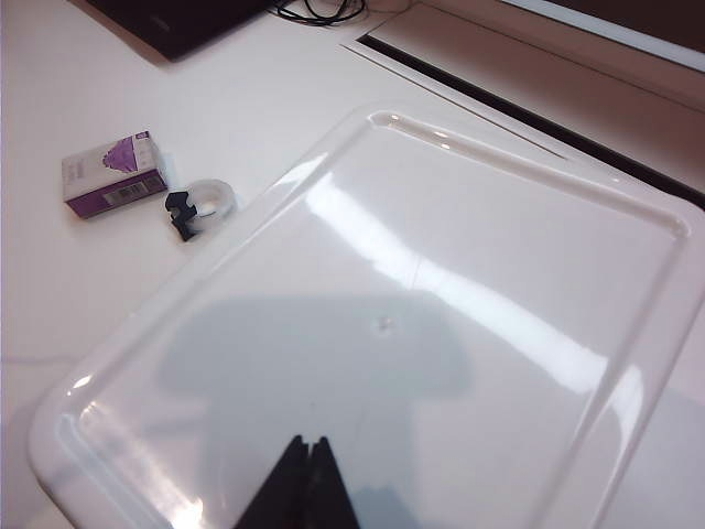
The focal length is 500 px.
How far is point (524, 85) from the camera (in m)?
0.437
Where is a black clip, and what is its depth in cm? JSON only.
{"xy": [182, 212], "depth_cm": 37.8}
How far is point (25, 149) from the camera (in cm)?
48.2
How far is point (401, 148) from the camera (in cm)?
19.9
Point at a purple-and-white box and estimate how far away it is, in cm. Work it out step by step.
Location: (106, 176)
Endpoints: (64, 191), (159, 159)
Size in pixels = sqrt((159 - 64)**2 + (191 - 159)**2) = 100 px
Real size ~ 7.6 cm
Depth = focal length * real size / size in pixels = 500 * 7.6 / 100 = 38.0 cm
